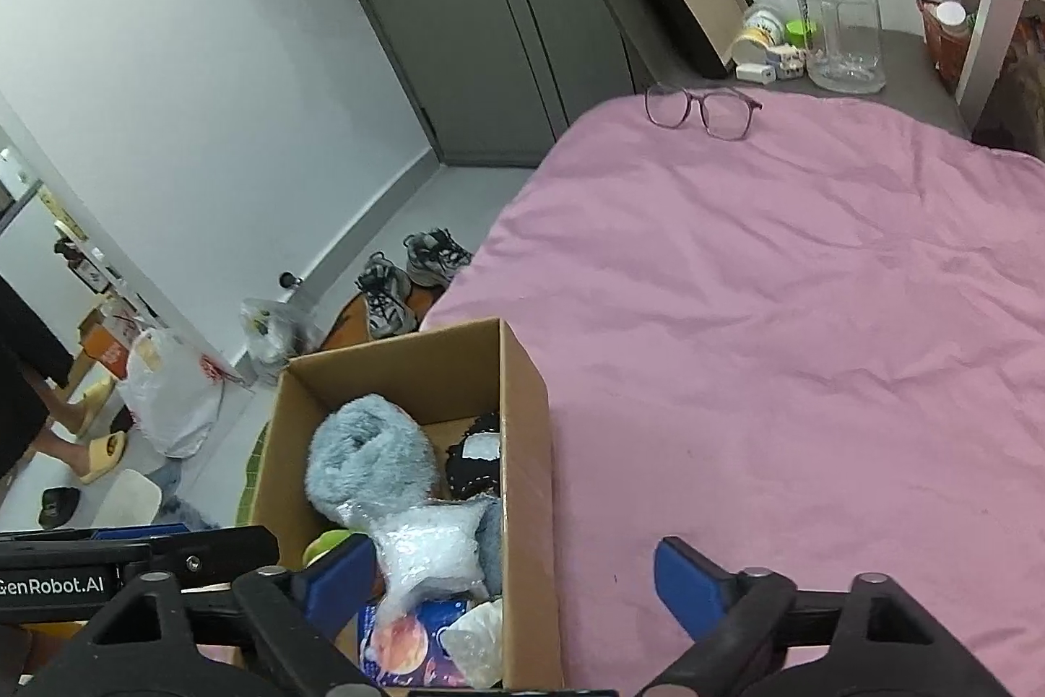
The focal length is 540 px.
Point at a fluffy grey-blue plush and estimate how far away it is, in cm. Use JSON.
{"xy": [371, 459], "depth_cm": 30.5}
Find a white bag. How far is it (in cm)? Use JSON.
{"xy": [170, 397], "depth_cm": 115.0}
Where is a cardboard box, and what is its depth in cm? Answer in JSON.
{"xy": [455, 375], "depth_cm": 34.3}
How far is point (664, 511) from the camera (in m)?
0.31
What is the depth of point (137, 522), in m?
1.13
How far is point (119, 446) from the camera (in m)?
1.32
